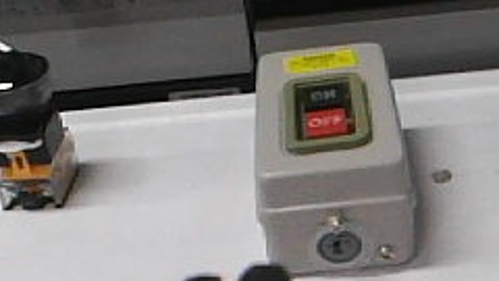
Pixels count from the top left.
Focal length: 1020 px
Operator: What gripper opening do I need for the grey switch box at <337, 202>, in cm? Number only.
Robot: 5.4
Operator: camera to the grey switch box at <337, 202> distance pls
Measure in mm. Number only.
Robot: 375
